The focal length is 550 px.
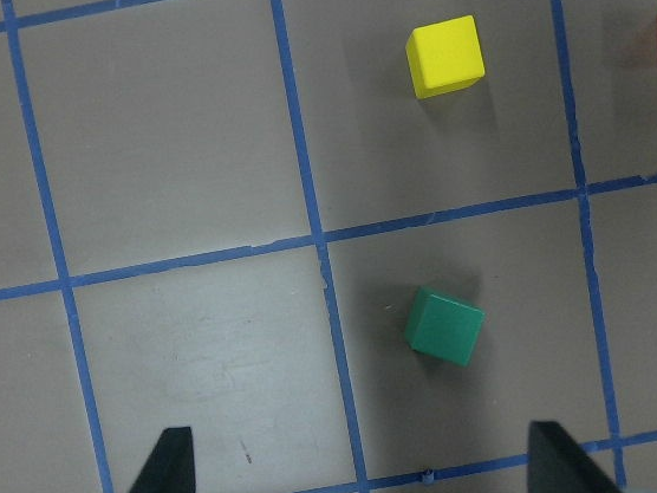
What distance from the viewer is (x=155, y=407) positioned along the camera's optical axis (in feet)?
1.688

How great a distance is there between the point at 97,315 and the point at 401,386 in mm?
291

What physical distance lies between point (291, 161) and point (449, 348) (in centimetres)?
21.4

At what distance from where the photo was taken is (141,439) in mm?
517

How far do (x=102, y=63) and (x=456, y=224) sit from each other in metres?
0.352

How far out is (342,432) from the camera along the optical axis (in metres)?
0.519

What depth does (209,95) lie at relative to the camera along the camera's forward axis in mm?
490

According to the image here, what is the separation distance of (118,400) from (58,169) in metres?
0.222

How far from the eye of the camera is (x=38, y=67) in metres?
0.486

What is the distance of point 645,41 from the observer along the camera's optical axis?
0.492 m

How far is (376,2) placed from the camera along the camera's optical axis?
0.485m

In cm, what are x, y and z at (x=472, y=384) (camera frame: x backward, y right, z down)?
(-51.7, 13.4, 12.9)

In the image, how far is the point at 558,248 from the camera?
1.662 ft

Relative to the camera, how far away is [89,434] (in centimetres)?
51.6

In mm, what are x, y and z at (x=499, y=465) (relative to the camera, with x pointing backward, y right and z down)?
(-523, 161, 206)

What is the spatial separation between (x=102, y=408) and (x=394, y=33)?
17.26 inches

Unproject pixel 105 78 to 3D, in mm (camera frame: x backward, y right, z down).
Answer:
(-488, -201, -152)

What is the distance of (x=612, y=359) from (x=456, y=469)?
0.178 m

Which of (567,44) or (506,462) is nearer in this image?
(567,44)
